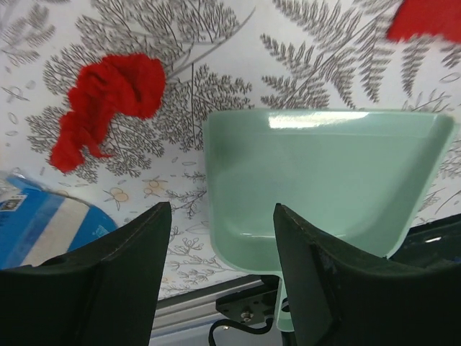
For alignment with the mint-green dustpan at x=356, y=172, the direction of travel is right.
For alignment with the red scrap at x=125, y=84, the direction of travel is left.
Only counting the approach direction, the mint-green dustpan at x=356, y=172 is forward of the fingertip plane by 44 millimetres.
The forward offset of the red scrap at x=125, y=84 from the gripper's fingertips along the tool axis is 32 millimetres.
